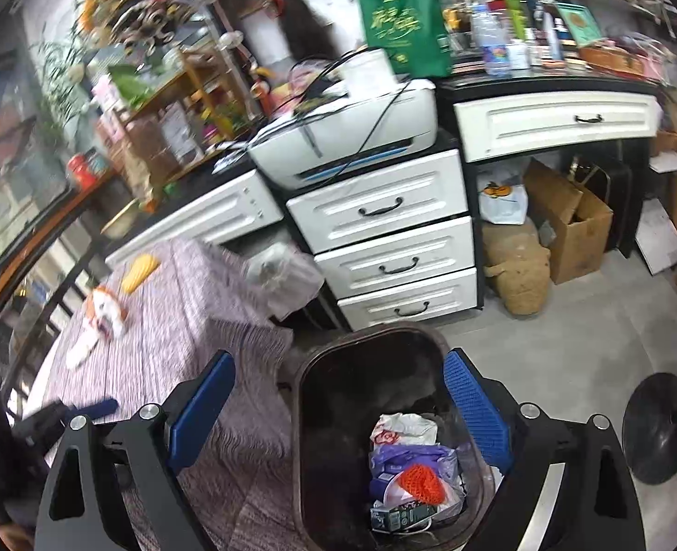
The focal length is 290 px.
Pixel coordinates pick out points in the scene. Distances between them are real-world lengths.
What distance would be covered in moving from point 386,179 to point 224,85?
65.5cm

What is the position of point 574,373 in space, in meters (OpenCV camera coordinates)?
(0.719, 0.298, 0.610)

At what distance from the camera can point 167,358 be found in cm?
24.0

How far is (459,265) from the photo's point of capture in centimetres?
77.1

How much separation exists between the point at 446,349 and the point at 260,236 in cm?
62.1

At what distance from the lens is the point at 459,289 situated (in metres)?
0.83

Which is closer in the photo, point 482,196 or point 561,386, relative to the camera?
point 561,386

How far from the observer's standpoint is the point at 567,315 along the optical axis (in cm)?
74.5

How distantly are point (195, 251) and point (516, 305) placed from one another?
89.7cm

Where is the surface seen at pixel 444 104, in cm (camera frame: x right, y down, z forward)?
(24.2, -39.1, 53.5)

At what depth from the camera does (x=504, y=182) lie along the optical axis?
2.772 ft

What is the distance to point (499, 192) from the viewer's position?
32.18 inches

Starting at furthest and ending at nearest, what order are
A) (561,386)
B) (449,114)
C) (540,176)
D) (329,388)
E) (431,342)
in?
1. (540,176)
2. (561,386)
3. (449,114)
4. (329,388)
5. (431,342)

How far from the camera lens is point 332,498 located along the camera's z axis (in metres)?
0.31

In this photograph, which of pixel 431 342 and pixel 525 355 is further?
pixel 525 355

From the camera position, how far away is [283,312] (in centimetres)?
87.8

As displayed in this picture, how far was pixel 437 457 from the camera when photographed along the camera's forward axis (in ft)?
1.33

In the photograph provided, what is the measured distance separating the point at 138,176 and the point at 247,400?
783 mm

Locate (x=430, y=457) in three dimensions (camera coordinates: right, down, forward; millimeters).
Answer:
(162, 324, 414)

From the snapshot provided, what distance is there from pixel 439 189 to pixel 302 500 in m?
0.67

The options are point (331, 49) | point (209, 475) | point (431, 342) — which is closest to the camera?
point (209, 475)

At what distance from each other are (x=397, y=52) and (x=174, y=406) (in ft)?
2.46
